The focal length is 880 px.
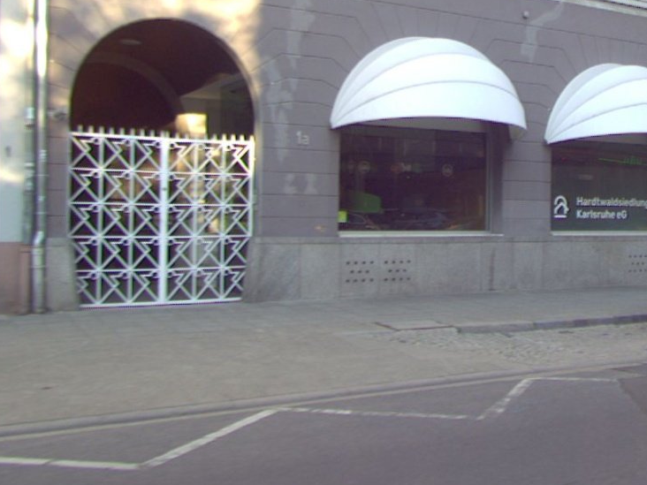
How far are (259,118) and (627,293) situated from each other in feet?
20.4

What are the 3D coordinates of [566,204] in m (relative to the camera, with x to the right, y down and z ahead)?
(4.19, -0.62, 14.67)

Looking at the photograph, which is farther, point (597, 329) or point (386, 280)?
point (386, 280)

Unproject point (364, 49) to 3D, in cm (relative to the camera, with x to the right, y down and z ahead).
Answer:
(63, -273, 1284)

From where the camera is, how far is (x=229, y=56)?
41.6 feet

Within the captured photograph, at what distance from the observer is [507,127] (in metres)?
13.9

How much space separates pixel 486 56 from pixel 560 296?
366 cm

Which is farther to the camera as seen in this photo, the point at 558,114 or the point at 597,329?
the point at 558,114

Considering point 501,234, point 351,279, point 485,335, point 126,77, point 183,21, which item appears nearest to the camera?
point 485,335

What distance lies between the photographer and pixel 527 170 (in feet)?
46.3

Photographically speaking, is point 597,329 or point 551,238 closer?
point 597,329

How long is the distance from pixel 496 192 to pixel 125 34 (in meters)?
6.23

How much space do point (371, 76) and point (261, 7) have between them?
175 cm

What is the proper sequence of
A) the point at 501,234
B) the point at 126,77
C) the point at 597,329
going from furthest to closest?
the point at 126,77
the point at 501,234
the point at 597,329

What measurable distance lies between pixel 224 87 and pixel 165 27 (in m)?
1.94

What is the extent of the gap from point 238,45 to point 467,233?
4482 mm

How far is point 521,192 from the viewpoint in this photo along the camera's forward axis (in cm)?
1410

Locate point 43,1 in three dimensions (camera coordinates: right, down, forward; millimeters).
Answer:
(-3274, -2779, 10926)

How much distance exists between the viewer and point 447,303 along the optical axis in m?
12.2

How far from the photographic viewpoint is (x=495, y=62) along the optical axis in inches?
520

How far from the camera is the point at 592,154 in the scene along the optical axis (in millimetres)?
18939

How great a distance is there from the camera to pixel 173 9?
11731 mm

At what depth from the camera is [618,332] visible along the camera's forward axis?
10557 millimetres
